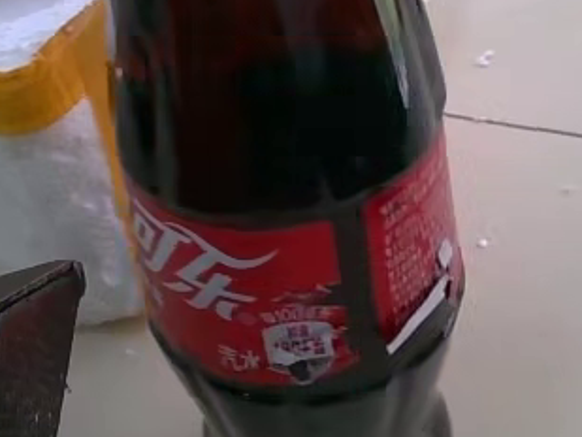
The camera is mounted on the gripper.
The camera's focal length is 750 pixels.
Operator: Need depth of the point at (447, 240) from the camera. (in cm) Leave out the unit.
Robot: 11.4
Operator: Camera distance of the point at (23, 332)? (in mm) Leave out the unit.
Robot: 78
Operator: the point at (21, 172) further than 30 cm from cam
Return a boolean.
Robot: False
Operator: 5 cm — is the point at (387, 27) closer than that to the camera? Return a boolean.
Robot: False
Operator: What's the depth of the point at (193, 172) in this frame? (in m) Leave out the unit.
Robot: 0.095
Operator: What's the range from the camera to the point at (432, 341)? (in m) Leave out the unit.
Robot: 0.118
